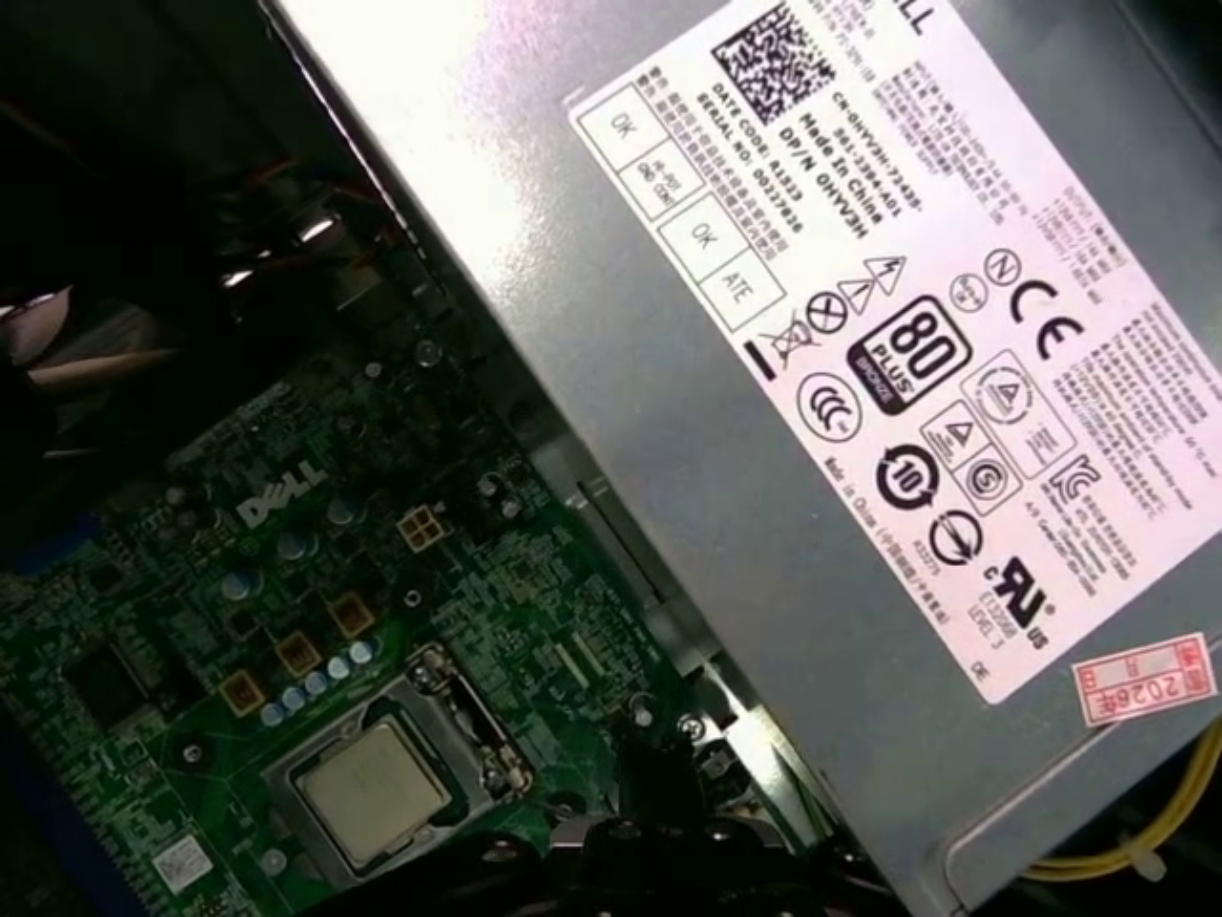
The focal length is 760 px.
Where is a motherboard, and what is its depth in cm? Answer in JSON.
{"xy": [329, 648], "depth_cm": 21.4}
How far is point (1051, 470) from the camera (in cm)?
8.2
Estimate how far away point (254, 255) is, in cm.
17.6
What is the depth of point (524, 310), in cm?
8.0
